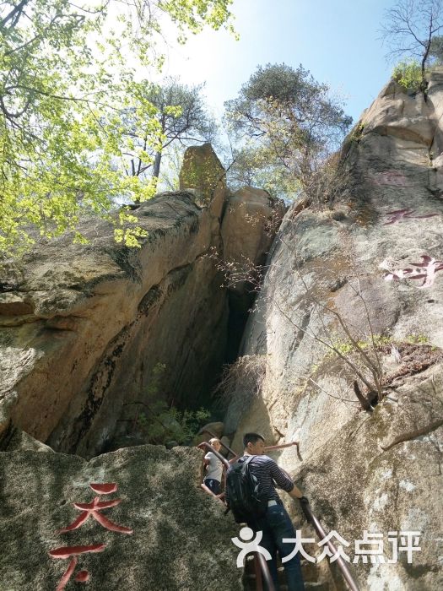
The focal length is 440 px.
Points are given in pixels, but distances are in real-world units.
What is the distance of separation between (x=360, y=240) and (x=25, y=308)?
6.55 m

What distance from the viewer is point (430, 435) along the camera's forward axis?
4.02 metres

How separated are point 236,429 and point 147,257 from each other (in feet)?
12.6

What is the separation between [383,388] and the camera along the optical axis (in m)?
4.98

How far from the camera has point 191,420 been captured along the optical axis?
11.2 metres

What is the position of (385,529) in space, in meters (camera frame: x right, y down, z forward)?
(1.31, 1.88, 3.55)

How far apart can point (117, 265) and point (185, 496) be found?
465 cm

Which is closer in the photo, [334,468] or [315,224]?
[334,468]

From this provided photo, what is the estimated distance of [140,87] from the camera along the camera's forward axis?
7.12 metres

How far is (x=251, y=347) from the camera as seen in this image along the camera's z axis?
1081 cm

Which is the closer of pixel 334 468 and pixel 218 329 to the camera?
pixel 334 468

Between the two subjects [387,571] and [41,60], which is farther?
[41,60]

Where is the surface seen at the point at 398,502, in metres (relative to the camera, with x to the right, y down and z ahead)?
(1.46, 1.70, 3.64)

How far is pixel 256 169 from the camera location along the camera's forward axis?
17.9m

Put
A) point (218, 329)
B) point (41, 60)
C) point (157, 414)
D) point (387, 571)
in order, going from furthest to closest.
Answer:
point (218, 329)
point (157, 414)
point (41, 60)
point (387, 571)

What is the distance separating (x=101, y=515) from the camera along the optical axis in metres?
3.92

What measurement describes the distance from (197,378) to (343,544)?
29.5ft

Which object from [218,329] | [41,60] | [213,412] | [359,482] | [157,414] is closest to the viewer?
[359,482]

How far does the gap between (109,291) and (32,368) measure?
1.87 metres

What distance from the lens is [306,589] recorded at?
136 inches

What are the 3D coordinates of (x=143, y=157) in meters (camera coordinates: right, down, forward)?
(-1.26, -2.21, 7.09)

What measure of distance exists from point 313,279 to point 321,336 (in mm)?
1728

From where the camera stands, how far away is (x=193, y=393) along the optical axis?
12.2m
